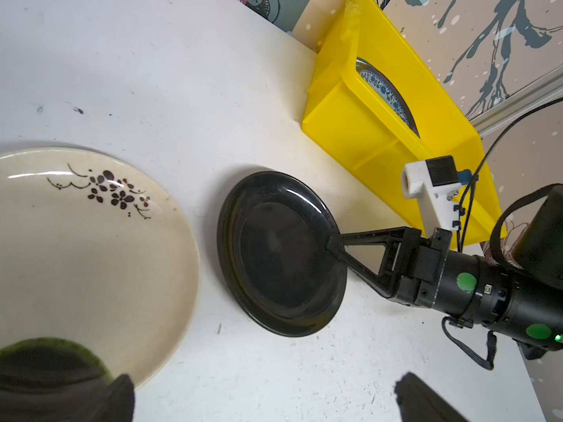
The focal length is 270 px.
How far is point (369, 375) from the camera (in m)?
0.291
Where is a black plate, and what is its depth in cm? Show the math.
Pixel: (286, 279)
Opposite edges: (265, 171), (296, 336)
Size in pixels = sqrt((296 - 265)**2 + (336 - 171)**2) = 168 px
Real size ~ 15.1 cm
Depth = focal length * real size / size in pixels = 270 * 15.1 / 168 = 24.3 cm
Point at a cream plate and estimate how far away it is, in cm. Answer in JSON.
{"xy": [47, 244], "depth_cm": 16.9}
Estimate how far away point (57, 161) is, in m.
0.182
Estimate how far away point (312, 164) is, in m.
0.357
